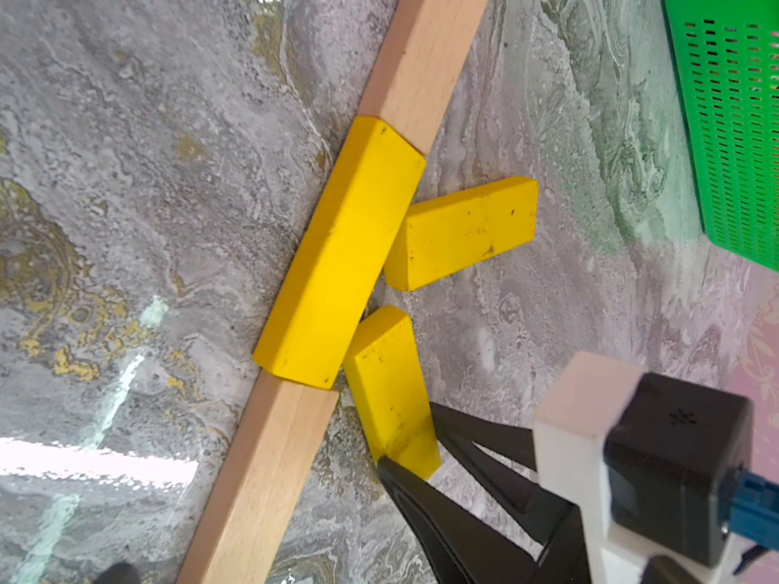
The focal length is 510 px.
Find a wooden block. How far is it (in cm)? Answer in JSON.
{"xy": [289, 409], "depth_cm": 18.5}
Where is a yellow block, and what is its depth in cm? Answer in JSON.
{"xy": [370, 187], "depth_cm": 18.2}
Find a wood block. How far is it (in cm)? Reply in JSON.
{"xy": [380, 365], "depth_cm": 21.1}
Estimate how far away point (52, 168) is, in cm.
13.0
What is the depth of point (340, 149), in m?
0.187
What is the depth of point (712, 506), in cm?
12.5
